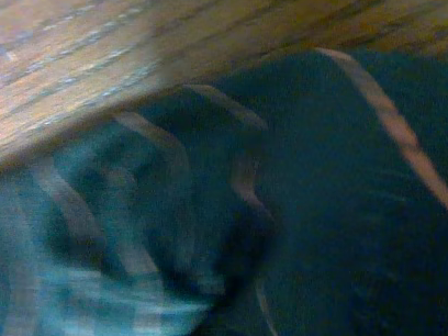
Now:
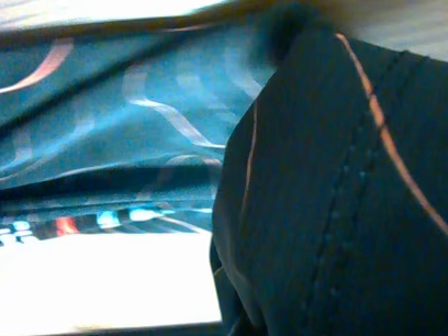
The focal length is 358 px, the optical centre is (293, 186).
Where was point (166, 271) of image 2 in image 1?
out of view
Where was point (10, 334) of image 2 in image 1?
out of view
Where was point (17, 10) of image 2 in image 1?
out of view
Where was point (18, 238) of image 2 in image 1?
out of view
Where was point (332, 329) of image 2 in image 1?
on the gripper
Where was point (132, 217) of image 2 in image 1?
out of view
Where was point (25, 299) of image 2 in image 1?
out of view
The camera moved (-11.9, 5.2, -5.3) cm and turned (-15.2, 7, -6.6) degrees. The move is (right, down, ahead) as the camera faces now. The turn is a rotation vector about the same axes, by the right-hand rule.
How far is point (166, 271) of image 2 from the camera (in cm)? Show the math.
Same point in image 1: out of view, so can't triangulate
Depth ~ 27.3 cm
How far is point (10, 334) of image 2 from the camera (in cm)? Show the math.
Same point in image 1: out of view, so can't triangulate
Depth ~ 36.3 cm
